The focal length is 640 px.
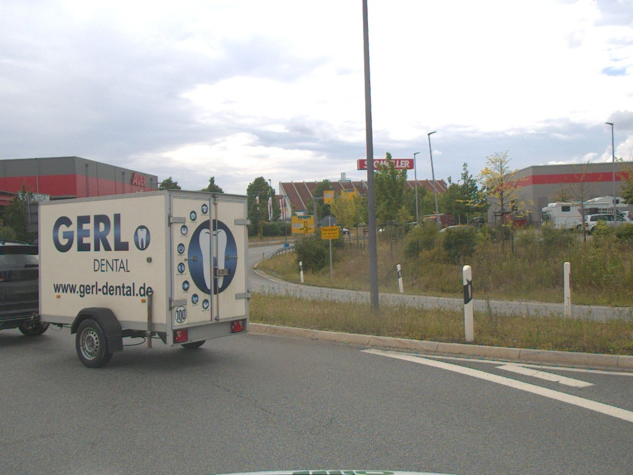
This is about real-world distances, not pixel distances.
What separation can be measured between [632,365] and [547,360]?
35.8 inches

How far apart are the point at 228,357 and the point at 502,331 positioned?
3.96m

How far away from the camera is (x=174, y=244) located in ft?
24.3

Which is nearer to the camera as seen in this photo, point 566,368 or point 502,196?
point 566,368

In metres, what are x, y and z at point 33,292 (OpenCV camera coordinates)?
(-4.41, 0.81, 9.92)

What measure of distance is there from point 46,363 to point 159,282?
225 centimetres

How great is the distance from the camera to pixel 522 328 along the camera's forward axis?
9663 millimetres

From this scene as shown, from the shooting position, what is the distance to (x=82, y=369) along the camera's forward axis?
7978 millimetres

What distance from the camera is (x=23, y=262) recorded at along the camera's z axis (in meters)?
9.79

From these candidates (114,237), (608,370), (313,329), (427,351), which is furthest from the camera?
(313,329)

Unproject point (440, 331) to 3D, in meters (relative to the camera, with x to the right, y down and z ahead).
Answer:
(1.84, 1.33, 9.47)

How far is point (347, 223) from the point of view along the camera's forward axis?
56650mm

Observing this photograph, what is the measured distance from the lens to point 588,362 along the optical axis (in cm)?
753

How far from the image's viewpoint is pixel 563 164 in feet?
245

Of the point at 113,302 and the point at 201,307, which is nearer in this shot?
the point at 201,307

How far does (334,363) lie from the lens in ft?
25.5

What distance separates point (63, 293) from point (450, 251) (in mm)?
22203

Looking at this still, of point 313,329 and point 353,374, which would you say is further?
point 313,329

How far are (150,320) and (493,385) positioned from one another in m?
3.97

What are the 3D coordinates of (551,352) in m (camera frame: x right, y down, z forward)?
(2.85, 1.33, 7.78)

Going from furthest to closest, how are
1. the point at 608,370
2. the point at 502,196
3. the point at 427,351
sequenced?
the point at 502,196 → the point at 427,351 → the point at 608,370

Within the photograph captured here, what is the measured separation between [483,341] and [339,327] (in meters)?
2.54

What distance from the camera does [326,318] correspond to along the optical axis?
38.2 feet
